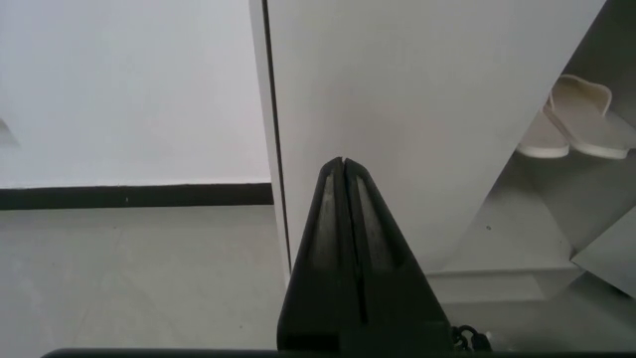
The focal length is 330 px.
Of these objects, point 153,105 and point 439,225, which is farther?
point 153,105

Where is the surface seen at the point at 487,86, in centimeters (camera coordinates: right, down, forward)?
(13.9, -7.7, 26.0)

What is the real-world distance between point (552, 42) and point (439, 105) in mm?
88

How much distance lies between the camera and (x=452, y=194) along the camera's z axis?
358 millimetres

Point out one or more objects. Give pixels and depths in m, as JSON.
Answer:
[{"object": "floor", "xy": [139, 268], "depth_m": 0.637}]

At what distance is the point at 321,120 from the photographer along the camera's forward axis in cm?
27.1

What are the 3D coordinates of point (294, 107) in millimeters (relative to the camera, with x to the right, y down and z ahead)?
(-16, -59, 259)

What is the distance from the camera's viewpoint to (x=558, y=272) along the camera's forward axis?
0.551 m

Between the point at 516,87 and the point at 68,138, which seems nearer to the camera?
the point at 516,87

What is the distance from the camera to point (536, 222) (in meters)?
0.561

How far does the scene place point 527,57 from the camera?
0.245m

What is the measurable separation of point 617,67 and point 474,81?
1.166 feet

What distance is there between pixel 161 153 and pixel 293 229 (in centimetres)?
38.9

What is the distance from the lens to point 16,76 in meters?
0.520

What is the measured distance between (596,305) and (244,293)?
25.99 inches

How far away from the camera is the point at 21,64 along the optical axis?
507 mm

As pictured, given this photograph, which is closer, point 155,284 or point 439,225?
point 439,225

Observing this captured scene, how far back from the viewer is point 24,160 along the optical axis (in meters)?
0.639
